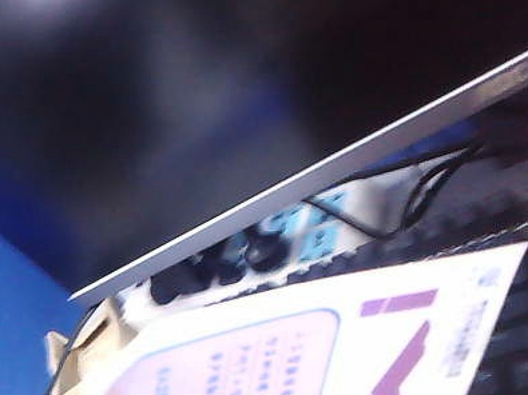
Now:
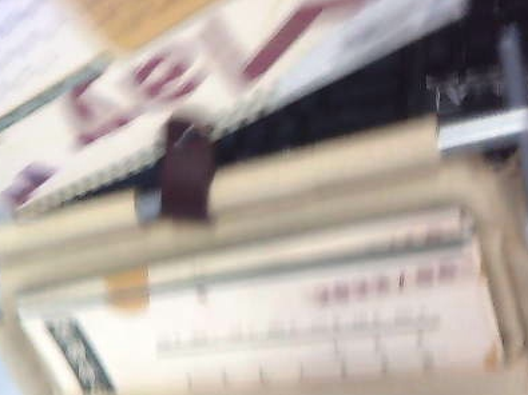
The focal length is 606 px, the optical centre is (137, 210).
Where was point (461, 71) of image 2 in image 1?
out of view
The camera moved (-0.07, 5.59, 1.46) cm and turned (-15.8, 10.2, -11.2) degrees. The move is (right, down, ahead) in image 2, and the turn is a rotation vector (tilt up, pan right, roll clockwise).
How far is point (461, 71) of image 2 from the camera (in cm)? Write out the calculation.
Same point in image 1: out of view, so can't triangulate
Estimated depth ≈ 31.1 cm
